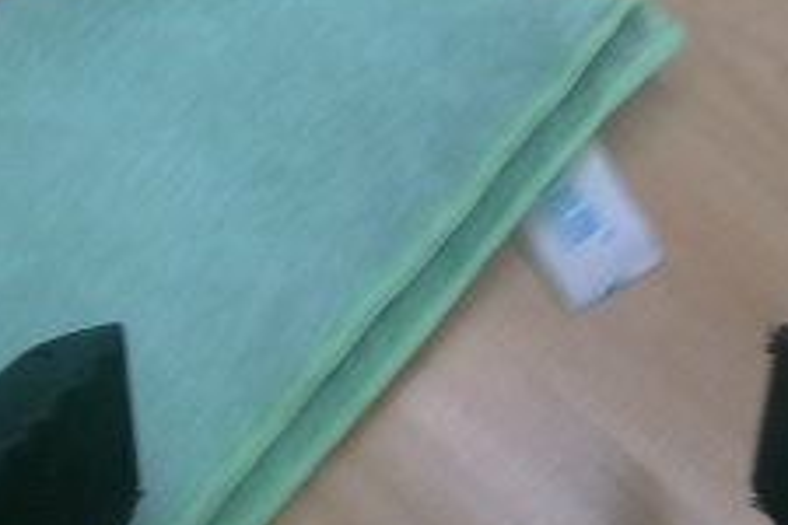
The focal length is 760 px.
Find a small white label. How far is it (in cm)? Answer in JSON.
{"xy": [586, 229], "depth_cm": 14.4}
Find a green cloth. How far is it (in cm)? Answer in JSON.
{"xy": [225, 145], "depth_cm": 15.0}
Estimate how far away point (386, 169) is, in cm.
14.4
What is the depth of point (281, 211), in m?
0.14
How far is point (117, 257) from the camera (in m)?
0.14
